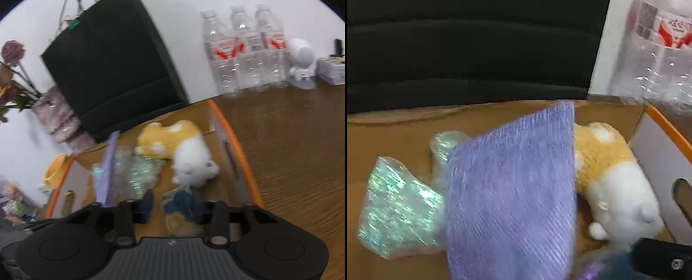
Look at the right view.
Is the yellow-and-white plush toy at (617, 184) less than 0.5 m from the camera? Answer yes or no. yes
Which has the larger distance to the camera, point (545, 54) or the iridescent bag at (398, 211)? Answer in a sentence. The farther one is point (545, 54).
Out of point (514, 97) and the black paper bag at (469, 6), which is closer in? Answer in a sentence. The nearer one is the black paper bag at (469, 6).
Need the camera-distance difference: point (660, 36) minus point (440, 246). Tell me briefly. 0.150 m more distance.
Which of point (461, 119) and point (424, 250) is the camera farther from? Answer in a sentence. That's point (461, 119).
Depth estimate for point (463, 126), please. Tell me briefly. 0.267 m.
